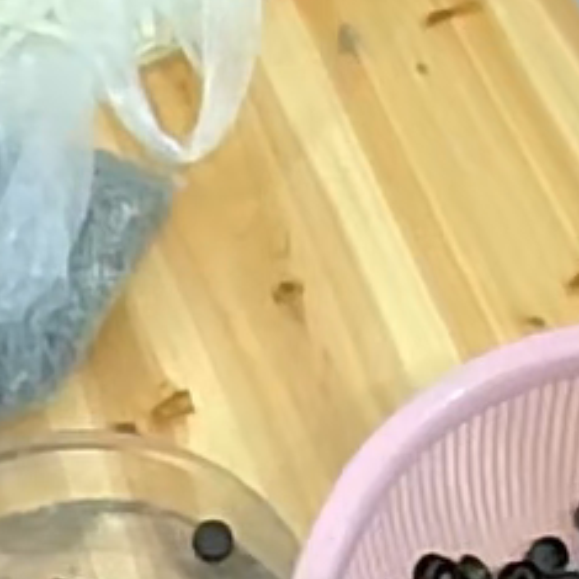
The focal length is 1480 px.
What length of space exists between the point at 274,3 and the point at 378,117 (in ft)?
0.299

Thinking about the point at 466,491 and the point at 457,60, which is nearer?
the point at 466,491

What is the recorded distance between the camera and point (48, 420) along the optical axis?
660 millimetres

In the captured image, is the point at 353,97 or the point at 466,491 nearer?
the point at 466,491

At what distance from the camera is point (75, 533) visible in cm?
63.0

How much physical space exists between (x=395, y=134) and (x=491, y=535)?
0.233 metres

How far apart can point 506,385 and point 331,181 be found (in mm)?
208

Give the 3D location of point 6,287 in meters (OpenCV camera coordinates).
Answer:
(-0.119, 0.000, 0.634)

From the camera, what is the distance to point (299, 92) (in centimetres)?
76.4

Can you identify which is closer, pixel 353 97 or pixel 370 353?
pixel 370 353

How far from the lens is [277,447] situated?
25.57 inches

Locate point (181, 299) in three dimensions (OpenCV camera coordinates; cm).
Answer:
(-5.0, 0.5, 69.6)

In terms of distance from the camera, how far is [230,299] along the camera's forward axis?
0.697 m

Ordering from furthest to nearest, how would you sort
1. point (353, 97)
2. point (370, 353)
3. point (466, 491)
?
point (353, 97)
point (370, 353)
point (466, 491)

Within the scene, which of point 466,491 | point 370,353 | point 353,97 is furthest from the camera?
point 353,97

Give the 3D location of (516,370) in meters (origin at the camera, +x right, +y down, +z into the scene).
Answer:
(0.086, 0.031, 0.556)

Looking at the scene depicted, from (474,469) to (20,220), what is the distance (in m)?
0.217

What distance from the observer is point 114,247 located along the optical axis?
68.1 cm

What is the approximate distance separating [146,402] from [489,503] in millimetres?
161

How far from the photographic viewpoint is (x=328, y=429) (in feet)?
2.153

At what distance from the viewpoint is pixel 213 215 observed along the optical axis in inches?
28.43

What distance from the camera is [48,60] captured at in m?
0.692

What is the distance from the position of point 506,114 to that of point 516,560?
0.836 feet
